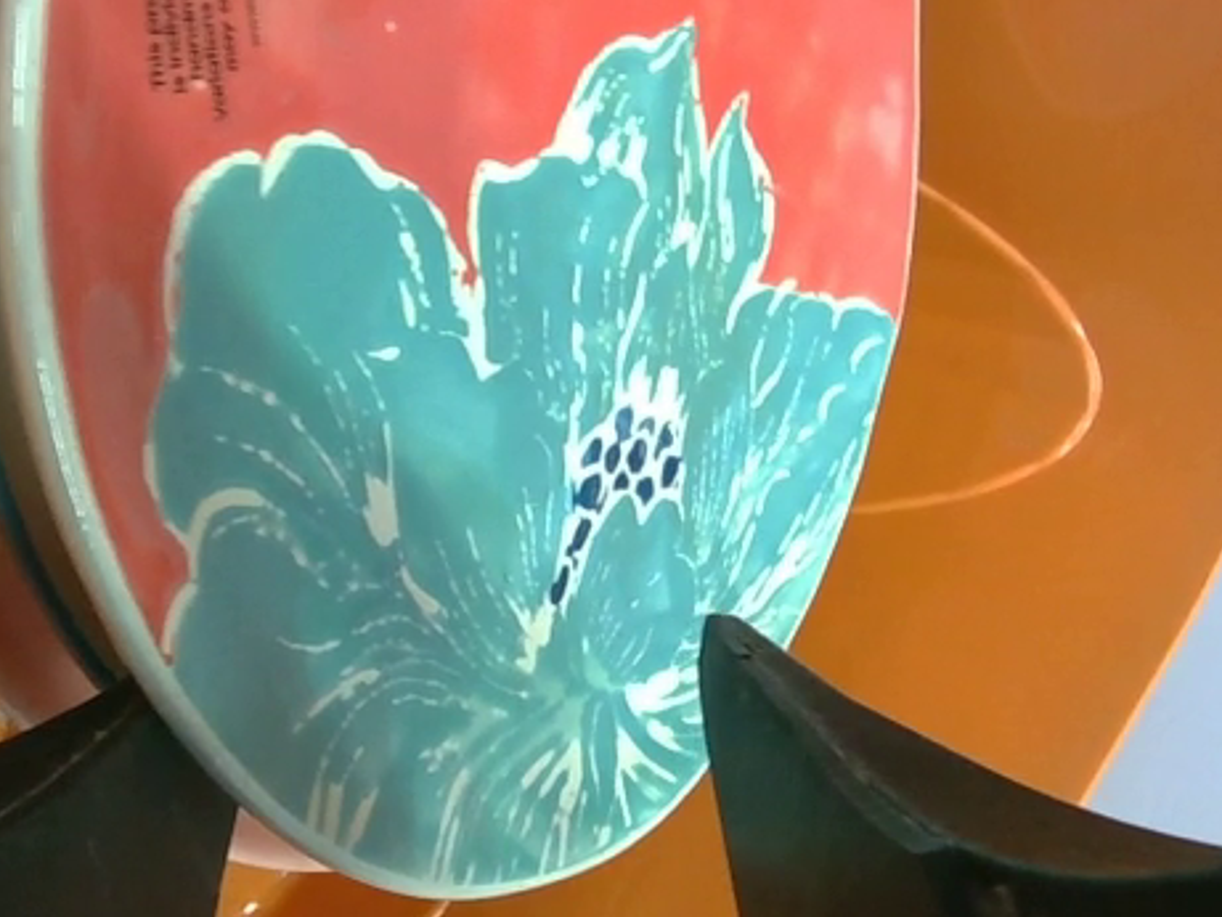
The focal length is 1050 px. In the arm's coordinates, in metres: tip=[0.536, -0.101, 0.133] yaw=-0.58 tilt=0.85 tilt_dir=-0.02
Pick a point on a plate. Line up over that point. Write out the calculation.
Plate: pixel (451, 234)
Where the gripper would land: (442, 623)
Offset right in the picture ≈ 0.014 m
Offset up in the picture ≈ 0.052 m
Picture right, in the arm's axes = (cos(yaw), sin(yaw)) = (cos(-0.58), sin(-0.58)) = (0.836, -0.548)
Picture up, in the arm's axes = (-sin(yaw), cos(yaw)) = (0.548, 0.836)
Move = offset right * picture right + offset up * picture up = 0.014 * (0.836, -0.548) + 0.052 * (0.548, 0.836) = (0.040, 0.036) m
New position = tip + move = (0.536, -0.101) + (0.040, 0.036) = (0.576, -0.065) m
Distance to move = sqrt(0.040^2 + 0.036^2) = 0.054 m
Already lined up (within 0.02 m)? 0.054 >= 0.02, so no
